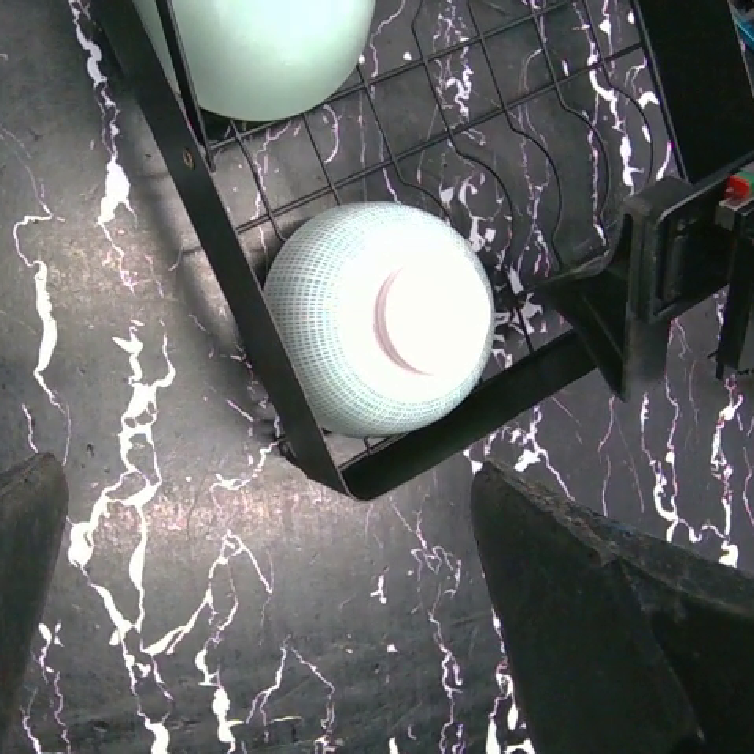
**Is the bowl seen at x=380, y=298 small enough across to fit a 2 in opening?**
no

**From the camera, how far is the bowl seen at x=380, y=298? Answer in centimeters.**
around 26.7 cm

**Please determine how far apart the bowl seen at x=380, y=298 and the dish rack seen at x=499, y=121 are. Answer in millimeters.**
around 174 mm

